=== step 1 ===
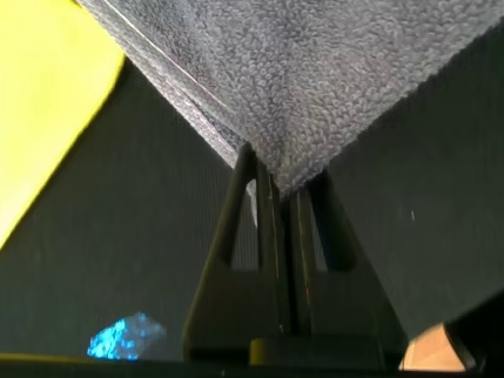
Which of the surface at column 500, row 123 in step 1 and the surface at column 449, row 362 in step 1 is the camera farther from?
The surface at column 449, row 362 in step 1 is further.
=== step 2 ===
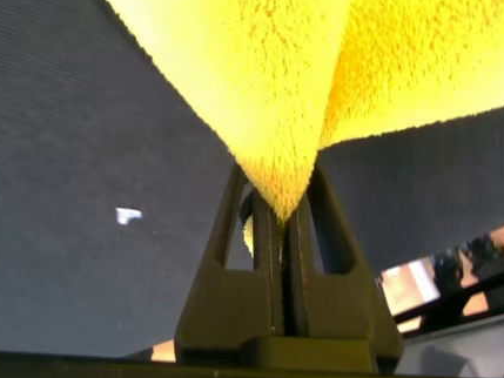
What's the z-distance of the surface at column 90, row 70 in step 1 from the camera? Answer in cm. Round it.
16 centimetres, roughly.
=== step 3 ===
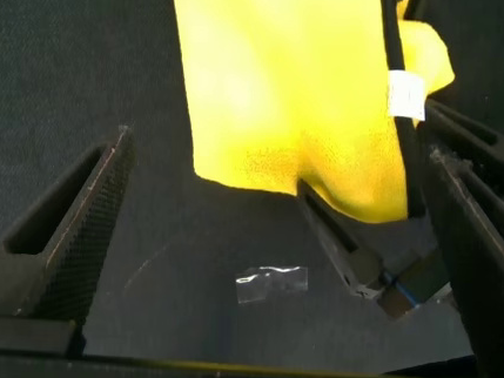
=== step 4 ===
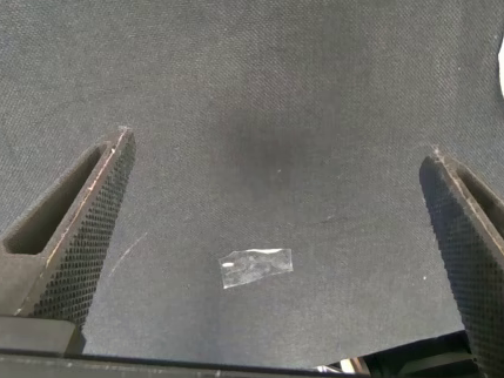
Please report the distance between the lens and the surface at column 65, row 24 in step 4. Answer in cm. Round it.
Somewhere near 21 centimetres.
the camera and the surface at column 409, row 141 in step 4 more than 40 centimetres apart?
No.
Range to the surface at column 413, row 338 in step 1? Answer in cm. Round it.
23 centimetres from the camera.
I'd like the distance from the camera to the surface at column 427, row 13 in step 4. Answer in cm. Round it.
It's roughly 24 centimetres from the lens.
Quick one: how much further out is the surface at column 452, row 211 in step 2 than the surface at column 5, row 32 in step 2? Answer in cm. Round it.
by 9 centimetres
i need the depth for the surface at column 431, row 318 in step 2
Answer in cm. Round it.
The camera is 33 centimetres from the surface at column 431, row 318 in step 2.
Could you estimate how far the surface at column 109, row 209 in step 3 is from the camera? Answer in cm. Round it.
11 centimetres, roughly.
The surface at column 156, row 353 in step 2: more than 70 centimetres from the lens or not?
No.
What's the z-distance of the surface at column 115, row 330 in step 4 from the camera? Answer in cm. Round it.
Estimated at 32 centimetres.
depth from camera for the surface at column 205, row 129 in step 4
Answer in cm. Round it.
25 centimetres or so.
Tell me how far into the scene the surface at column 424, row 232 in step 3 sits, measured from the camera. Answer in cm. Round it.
Close to 31 centimetres.
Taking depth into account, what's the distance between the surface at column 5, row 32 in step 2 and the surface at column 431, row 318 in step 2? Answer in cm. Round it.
Looks like 36 centimetres.
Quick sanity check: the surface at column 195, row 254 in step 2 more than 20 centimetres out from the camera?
Yes.
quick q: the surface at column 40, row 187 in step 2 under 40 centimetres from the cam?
Yes.
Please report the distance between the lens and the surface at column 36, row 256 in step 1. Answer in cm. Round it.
Depth: 22 centimetres.
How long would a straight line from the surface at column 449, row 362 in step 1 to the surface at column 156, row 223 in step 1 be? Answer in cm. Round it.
The distance is about 20 centimetres.
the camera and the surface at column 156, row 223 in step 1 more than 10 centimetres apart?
Yes.
